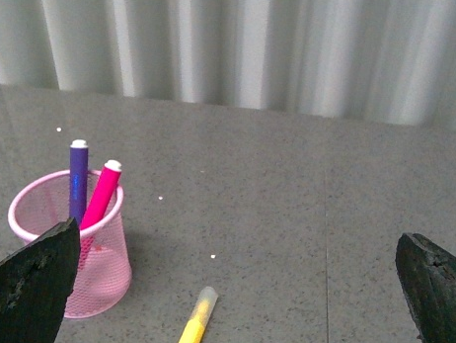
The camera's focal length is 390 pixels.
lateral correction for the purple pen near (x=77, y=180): left
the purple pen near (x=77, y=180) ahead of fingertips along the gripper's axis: 199 mm
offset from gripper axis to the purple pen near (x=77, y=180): left 118 mm; down 117 mm
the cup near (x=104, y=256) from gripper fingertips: 236 mm
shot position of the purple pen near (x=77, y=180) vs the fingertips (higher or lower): higher
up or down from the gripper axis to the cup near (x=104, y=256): down
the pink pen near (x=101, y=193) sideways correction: left 94 mm
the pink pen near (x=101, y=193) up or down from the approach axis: down
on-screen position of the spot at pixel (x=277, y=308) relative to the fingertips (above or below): below
